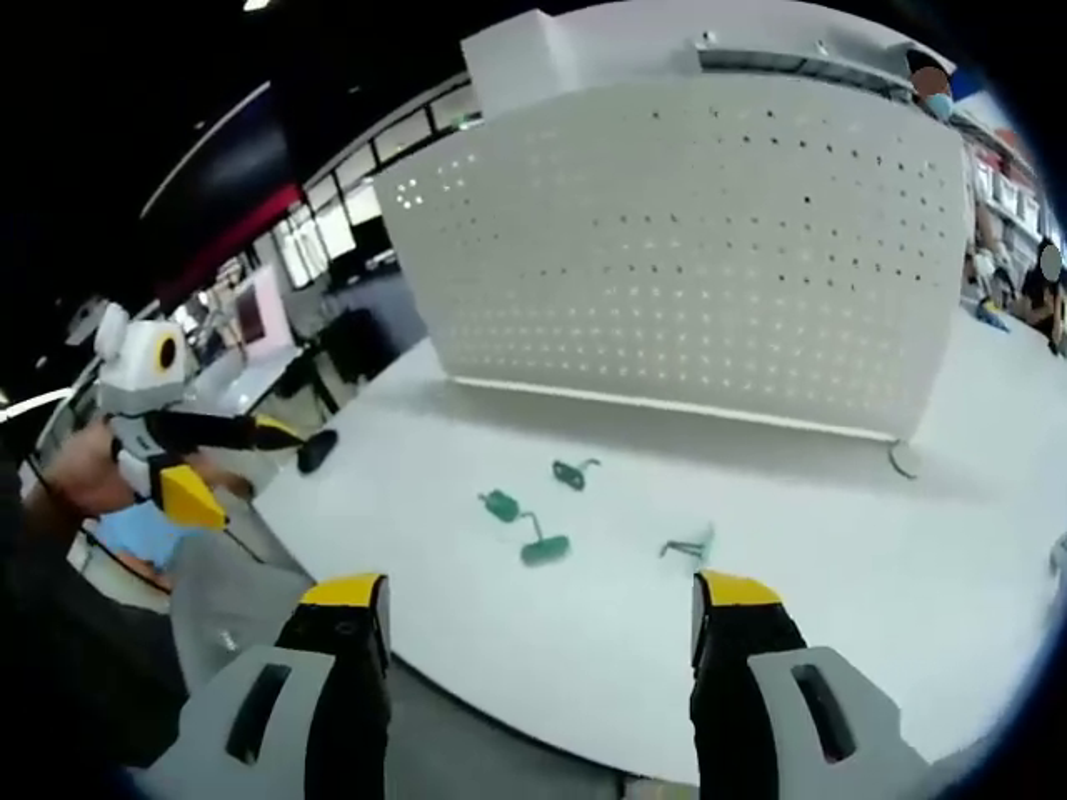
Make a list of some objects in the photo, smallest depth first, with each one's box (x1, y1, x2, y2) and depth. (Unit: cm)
- green pegboard hook: [552, 458, 600, 492], 35.6 cm
- black monitor: [352, 215, 393, 263], 251.9 cm

